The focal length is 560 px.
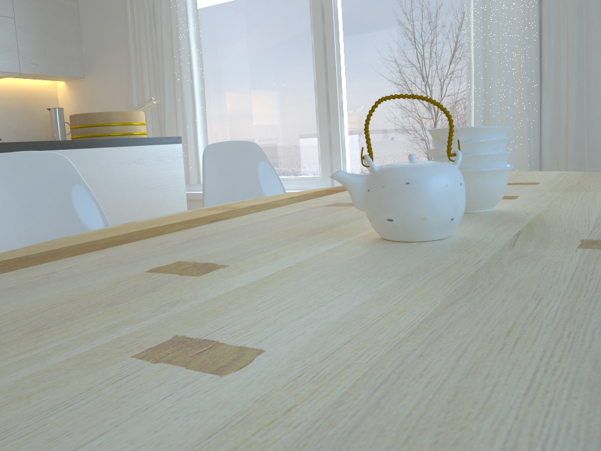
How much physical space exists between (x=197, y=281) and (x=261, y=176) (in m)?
1.57

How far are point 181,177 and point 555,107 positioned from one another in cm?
199

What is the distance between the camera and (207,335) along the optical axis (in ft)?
1.51

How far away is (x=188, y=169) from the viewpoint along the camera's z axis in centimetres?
419

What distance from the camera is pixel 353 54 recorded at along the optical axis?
360 centimetres

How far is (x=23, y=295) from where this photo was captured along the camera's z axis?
0.63 meters

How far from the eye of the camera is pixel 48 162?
1.55 meters

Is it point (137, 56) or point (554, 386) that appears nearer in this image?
point (554, 386)

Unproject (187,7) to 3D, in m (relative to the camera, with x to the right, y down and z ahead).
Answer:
(-0.82, -1.59, 4.02)

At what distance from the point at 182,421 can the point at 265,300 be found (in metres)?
0.24

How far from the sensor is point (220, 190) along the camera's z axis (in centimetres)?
207

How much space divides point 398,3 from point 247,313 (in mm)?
3291

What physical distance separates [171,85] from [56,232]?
113 inches

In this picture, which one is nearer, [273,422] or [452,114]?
[273,422]

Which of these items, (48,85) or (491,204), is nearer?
(491,204)

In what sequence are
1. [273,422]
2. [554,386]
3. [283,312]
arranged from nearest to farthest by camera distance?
[273,422], [554,386], [283,312]

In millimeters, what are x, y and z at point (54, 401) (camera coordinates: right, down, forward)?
(-153, 109, 355)

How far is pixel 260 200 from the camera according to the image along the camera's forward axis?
1520mm

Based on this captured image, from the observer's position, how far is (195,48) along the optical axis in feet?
13.4

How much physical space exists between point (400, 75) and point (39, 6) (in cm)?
298

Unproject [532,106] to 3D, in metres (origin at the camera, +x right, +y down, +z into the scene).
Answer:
(1.21, -0.62, 2.92)

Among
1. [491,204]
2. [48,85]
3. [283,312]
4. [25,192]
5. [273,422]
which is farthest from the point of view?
[48,85]

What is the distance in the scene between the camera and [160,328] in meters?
0.49
